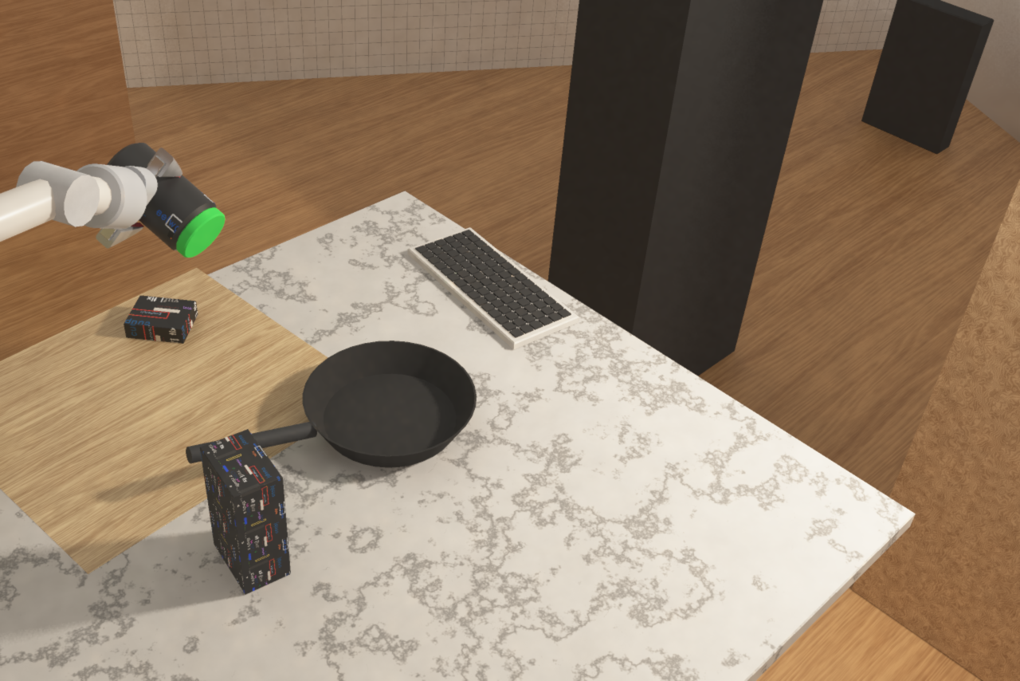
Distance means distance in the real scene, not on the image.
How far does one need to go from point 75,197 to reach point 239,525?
1.296 ft

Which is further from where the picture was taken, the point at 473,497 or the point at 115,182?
the point at 473,497

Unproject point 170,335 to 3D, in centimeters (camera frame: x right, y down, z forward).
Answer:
(-50.5, -0.8, 165.1)

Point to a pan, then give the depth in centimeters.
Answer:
[381, 404], 158.0 centimeters

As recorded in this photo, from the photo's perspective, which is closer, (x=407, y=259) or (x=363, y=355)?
(x=363, y=355)

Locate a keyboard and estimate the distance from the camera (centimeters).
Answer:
(493,287), 179.8 centimeters

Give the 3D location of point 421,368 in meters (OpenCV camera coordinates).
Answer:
(-0.129, 0.040, 1.627)

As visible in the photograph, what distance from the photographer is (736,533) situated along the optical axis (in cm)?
144.1

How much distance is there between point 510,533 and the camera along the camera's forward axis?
1.414 m

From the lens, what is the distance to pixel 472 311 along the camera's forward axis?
69.54 inches

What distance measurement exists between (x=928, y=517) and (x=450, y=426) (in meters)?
1.133

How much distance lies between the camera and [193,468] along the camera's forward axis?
4.802ft

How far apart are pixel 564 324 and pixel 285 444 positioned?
0.487 meters

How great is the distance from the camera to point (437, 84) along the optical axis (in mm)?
4195

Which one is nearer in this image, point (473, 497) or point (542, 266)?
point (473, 497)

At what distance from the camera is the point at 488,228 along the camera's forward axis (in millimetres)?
3447

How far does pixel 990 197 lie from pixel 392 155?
81.11 inches

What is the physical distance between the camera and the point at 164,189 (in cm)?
137.7

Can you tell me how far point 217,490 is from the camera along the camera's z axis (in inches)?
49.42
